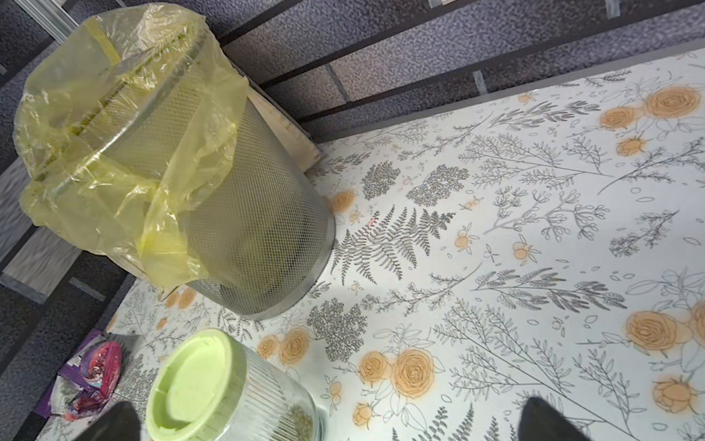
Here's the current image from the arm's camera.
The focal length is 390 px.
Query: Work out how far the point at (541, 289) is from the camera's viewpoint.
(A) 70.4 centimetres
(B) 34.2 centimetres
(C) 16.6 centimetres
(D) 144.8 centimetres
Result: (B)
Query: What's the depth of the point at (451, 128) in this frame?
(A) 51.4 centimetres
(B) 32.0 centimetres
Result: (A)
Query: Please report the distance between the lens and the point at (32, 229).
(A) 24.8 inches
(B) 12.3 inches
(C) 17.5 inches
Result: (A)
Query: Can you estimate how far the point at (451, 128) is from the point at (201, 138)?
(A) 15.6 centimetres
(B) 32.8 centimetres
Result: (B)
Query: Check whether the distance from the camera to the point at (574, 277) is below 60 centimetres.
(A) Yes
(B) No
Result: (A)
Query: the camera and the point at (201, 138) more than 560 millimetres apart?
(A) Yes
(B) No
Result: (B)
